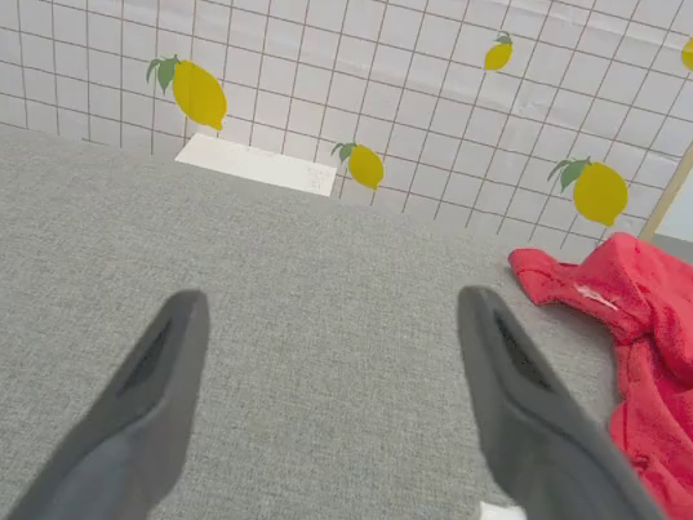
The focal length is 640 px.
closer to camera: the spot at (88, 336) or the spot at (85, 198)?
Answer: spot at (88, 336)
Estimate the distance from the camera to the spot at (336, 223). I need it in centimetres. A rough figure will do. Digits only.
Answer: 39
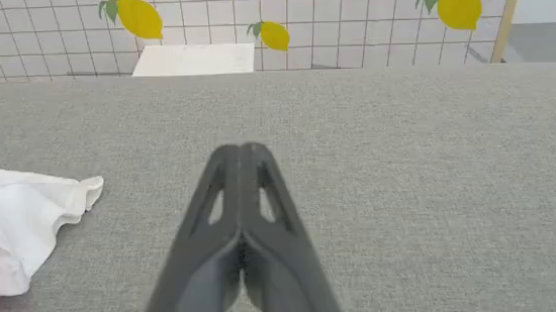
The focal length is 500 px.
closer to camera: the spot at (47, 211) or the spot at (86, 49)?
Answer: spot at (47, 211)
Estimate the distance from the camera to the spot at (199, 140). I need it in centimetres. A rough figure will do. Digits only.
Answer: 35
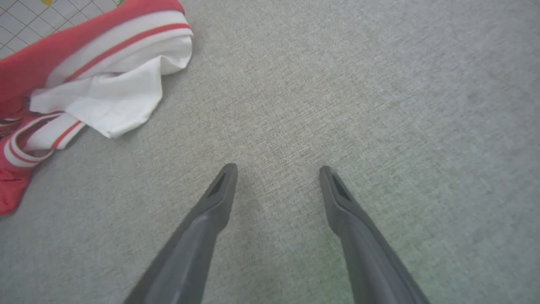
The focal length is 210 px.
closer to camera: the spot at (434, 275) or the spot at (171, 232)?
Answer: spot at (434, 275)
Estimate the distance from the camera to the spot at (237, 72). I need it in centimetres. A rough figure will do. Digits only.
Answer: 14
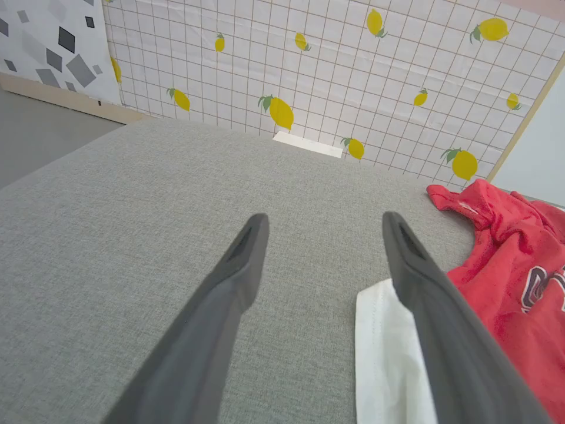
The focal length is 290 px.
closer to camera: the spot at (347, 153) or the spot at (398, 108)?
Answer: spot at (398, 108)
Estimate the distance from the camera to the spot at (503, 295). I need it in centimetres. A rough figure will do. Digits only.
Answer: 20
